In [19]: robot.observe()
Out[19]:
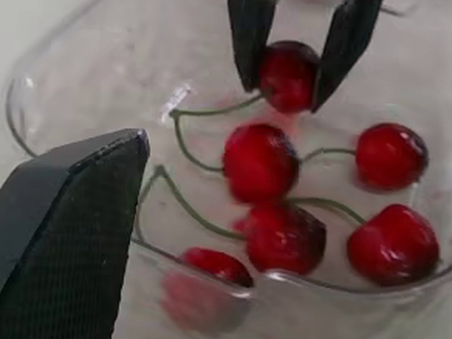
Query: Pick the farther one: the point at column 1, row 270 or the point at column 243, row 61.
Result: the point at column 243, row 61
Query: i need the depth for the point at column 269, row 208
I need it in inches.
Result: 9 in
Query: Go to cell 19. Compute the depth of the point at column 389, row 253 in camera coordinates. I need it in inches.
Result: 8 in
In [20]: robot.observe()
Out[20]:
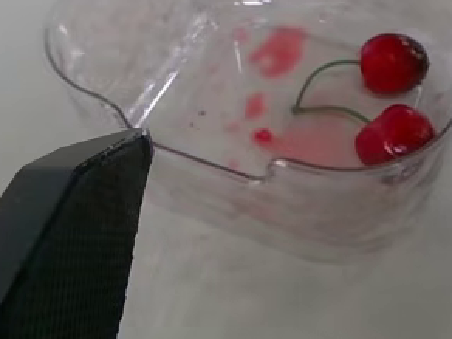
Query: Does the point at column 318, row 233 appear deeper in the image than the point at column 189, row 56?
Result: nope
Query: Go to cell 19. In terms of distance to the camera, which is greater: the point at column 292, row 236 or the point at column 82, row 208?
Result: the point at column 292, row 236
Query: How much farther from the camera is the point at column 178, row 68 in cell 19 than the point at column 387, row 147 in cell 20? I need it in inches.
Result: 2 in
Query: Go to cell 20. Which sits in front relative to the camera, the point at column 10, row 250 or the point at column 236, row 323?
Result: the point at column 10, row 250
